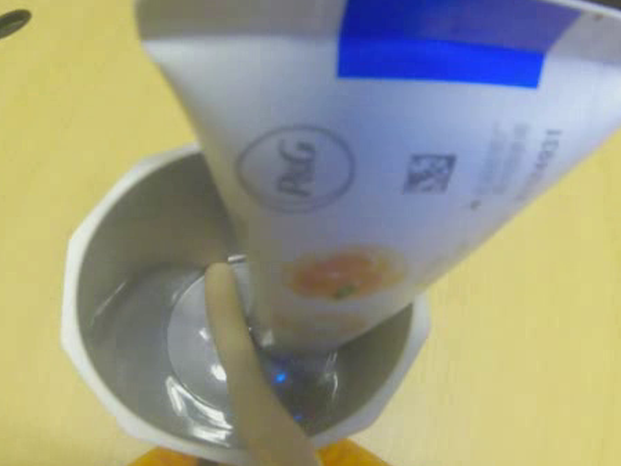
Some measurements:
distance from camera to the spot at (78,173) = 0.348 m
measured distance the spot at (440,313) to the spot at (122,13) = 0.525 m
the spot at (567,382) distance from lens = 0.300 m
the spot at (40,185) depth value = 0.339 m
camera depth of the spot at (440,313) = 0.322 m
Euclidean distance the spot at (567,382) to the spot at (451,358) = 0.111 m
